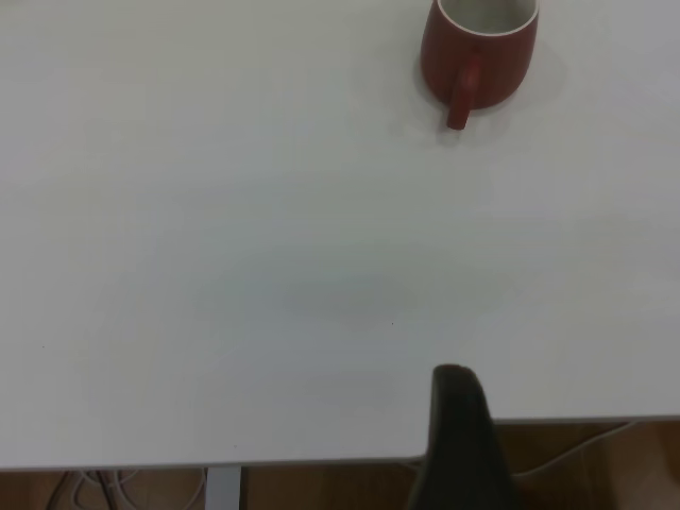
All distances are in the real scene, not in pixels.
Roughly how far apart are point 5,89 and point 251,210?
10.24 inches

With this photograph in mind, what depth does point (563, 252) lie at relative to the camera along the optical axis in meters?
0.517

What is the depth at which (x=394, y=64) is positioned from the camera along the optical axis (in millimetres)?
600

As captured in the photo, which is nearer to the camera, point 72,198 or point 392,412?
point 392,412

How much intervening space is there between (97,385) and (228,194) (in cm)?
18.0

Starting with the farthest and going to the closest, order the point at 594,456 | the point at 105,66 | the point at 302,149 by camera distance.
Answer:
the point at 594,456 → the point at 105,66 → the point at 302,149

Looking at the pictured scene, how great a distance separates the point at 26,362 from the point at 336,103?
32.8 centimetres

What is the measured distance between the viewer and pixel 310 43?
0.611 metres

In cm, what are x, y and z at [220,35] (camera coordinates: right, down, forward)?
(-11.9, -21.4, 61.6)

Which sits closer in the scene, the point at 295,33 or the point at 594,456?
the point at 295,33

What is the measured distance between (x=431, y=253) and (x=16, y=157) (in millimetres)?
361

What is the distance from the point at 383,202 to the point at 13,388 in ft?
1.022

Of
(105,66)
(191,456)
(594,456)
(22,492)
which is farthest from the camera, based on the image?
(594,456)

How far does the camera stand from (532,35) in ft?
1.725

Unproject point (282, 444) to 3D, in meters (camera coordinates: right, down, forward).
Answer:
(-0.046, 0.127, 0.456)

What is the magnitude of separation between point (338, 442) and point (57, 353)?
218 mm

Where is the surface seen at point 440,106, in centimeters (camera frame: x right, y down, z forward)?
(8.3, -13.9, 57.9)

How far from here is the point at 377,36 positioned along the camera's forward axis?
0.614 metres

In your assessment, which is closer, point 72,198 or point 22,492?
point 72,198

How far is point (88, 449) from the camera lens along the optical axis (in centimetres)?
45.6

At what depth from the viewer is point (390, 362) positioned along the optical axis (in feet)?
1.575

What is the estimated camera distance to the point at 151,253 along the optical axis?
1.704 ft

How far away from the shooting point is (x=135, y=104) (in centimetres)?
58.2
